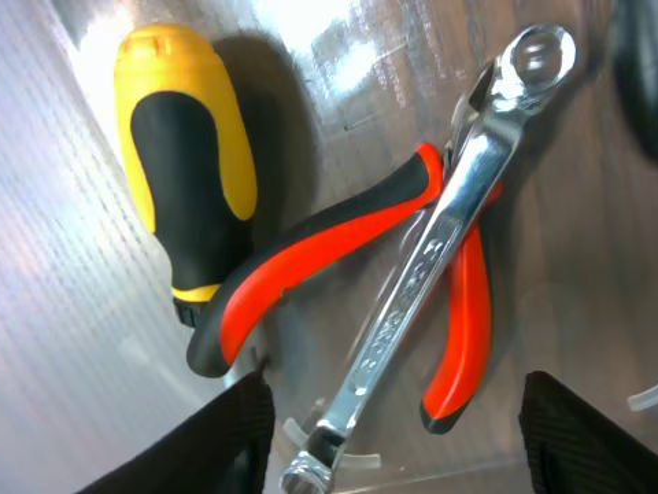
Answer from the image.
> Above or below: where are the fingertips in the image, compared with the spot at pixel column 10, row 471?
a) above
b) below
a
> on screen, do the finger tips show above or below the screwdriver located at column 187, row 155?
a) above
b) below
b
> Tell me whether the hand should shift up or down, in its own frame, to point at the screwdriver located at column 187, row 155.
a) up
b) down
a
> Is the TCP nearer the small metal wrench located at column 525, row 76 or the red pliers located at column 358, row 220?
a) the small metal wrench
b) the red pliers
b
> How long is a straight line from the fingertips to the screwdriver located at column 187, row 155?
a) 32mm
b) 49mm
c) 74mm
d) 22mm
c
